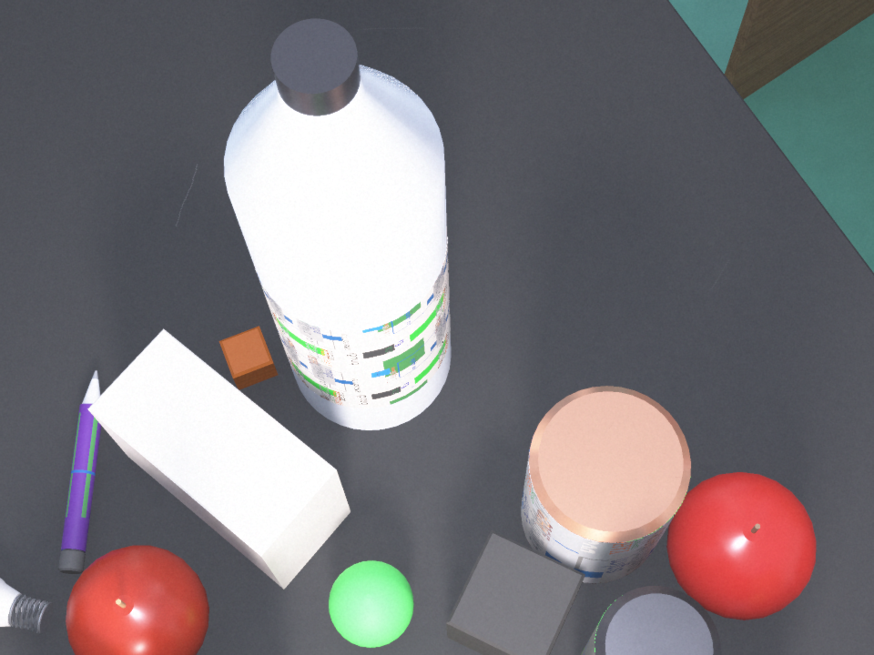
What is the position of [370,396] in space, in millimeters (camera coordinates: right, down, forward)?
(-34, 34, 710)

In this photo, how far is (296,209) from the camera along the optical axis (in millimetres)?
534

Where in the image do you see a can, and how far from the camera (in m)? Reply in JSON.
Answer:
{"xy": [604, 481], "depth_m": 0.641}

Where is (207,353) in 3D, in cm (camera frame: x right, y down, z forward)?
(-12.7, 1.4, 78.4)

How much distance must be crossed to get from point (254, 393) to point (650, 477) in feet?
0.79

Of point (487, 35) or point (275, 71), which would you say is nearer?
point (275, 71)

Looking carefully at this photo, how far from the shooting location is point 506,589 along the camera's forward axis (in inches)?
26.94

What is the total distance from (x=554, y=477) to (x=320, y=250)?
16.9 centimetres

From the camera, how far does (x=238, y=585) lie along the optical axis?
738 mm

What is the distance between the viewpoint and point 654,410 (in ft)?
2.14

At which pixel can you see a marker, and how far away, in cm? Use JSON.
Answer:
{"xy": [81, 485], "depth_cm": 74.6}

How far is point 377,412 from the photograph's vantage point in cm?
73.7

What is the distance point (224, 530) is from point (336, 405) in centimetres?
8.8

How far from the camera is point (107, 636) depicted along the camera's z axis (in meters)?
0.67

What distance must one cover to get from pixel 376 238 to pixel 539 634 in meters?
0.23

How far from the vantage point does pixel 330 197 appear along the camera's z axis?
1.733 ft

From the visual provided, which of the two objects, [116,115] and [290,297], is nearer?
[290,297]

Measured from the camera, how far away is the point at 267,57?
849mm

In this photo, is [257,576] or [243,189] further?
[257,576]
